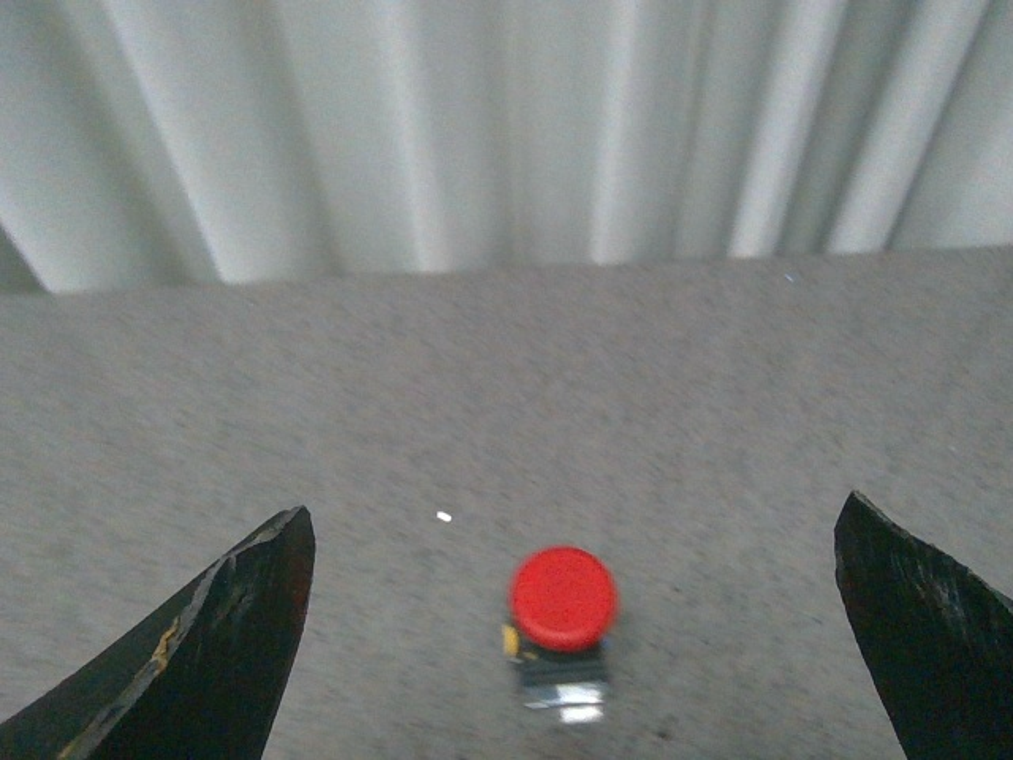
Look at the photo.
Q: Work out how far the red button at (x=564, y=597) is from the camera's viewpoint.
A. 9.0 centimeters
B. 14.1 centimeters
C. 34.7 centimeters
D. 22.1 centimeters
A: D
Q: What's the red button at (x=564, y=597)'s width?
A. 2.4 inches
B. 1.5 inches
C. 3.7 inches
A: B
